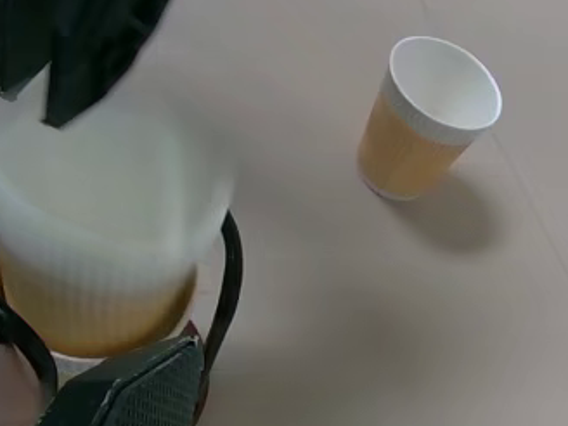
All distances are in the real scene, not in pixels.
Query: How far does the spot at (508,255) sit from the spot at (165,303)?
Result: 30.0cm
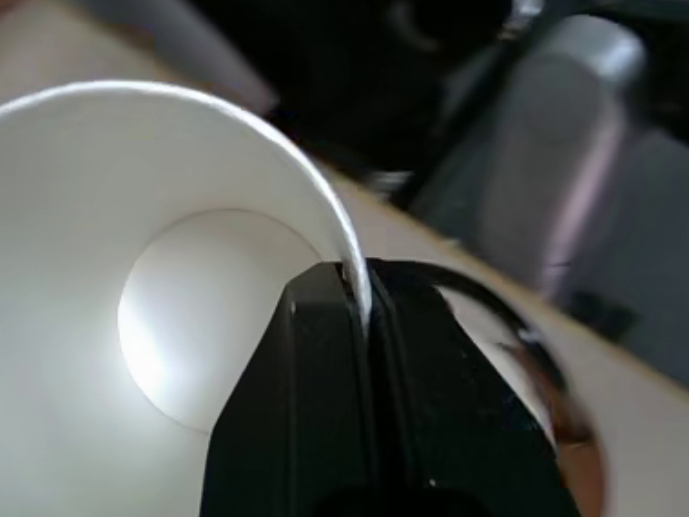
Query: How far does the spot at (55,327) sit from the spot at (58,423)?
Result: 1.8cm
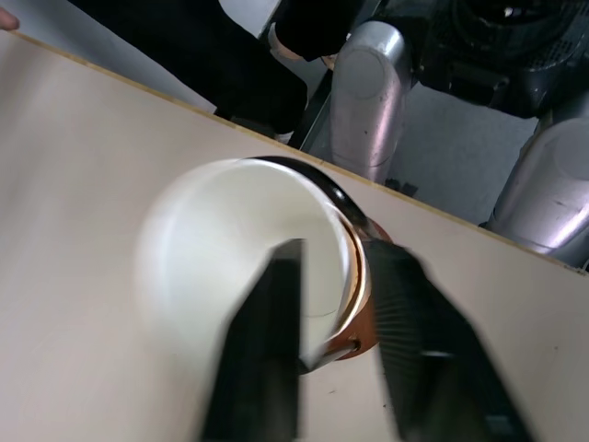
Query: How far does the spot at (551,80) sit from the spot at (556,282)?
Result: 25.6cm
